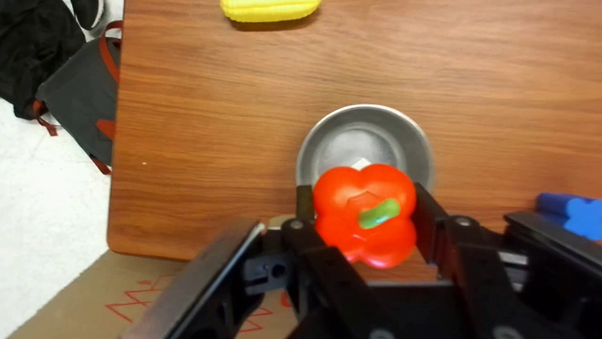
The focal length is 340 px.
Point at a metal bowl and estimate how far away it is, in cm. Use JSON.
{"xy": [312, 145], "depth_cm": 31.9}
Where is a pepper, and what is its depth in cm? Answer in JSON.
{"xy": [343, 235], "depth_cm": 14.9}
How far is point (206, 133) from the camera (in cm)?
36.0
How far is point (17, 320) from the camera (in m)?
1.16
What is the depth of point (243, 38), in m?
0.35
